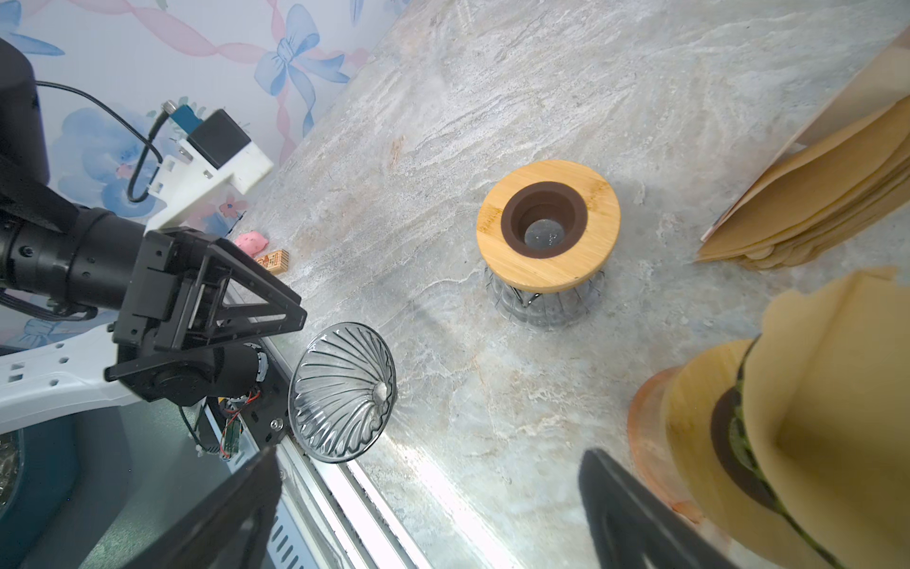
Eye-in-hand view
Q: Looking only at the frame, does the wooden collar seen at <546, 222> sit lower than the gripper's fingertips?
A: No
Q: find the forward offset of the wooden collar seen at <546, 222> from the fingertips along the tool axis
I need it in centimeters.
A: ~18.1 centimetres
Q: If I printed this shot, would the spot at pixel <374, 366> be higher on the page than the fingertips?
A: Yes
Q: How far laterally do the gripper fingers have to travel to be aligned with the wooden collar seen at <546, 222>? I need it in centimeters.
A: Right: 9.3 centimetres
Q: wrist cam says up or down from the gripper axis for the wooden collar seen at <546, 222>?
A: Up
